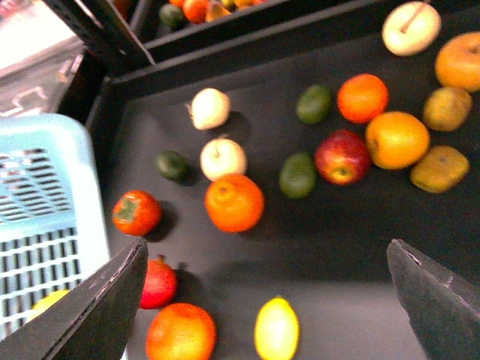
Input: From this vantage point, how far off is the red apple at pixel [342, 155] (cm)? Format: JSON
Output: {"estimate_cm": 44.0}
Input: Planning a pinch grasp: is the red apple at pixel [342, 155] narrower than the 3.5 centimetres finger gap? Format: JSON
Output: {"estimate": false}
